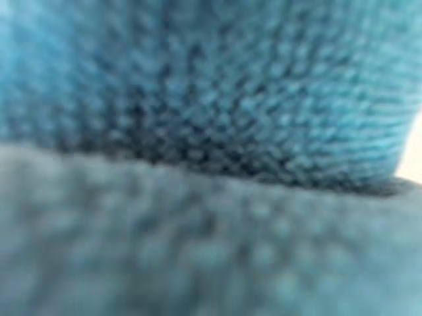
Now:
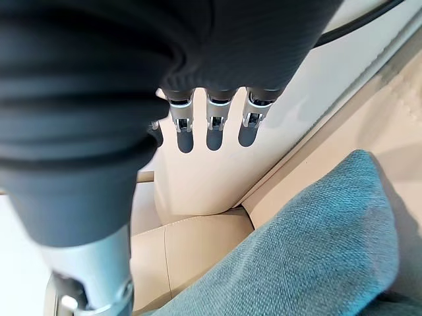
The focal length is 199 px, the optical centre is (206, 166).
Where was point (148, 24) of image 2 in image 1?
moved
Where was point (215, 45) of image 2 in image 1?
moved
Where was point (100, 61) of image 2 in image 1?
moved
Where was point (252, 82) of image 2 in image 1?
moved
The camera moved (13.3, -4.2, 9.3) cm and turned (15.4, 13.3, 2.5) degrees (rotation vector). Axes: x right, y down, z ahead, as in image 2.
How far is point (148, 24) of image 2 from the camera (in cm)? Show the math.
In image 1: it moved, so can't triangulate
Estimated depth ≈ 3.8 cm
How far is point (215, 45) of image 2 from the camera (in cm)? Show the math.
In image 1: it moved, so can't triangulate
Estimated depth ≈ 5.4 cm
